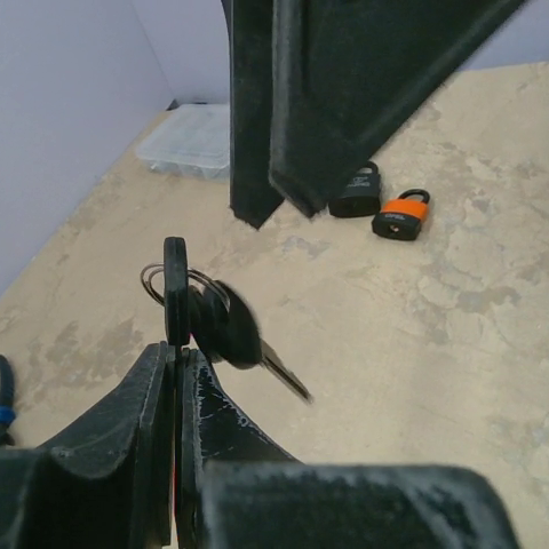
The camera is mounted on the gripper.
Which edge of the image, left or right, should be trimmed inward to remove the keys at pixel column 228, row 326 while keeping the black padlock at pixel column 359, row 198?
(A) right (B) left
Answer: B
Which way does the black padlock at pixel column 359, row 198 travel if it's shoved outward, away from the photo's middle, left or right?
(A) left (B) right
Answer: B
Sliding a ruler held flat across the picture from its top edge downward, which of the black padlock at pixel column 359, row 198 or the keys at pixel column 228, row 326 does the ruler reach first?
(A) the keys (B) the black padlock
Answer: B
Towing the keys at pixel column 228, row 326 and the black padlock at pixel column 359, row 198 away from the lens together, is the black padlock at pixel column 359, row 198 the trailing one?
(A) no (B) yes
Answer: A
Moving at the same steady speed straight from the camera, which could the gripper reach first, the black padlock at pixel column 359, row 198 or the keys at pixel column 228, row 326?
(A) the black padlock (B) the keys
Answer: B
